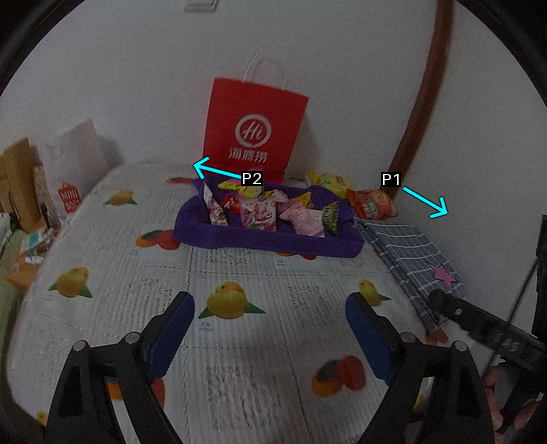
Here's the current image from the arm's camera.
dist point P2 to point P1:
32.9 in
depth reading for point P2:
23.6 in
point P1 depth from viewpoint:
20.2 in
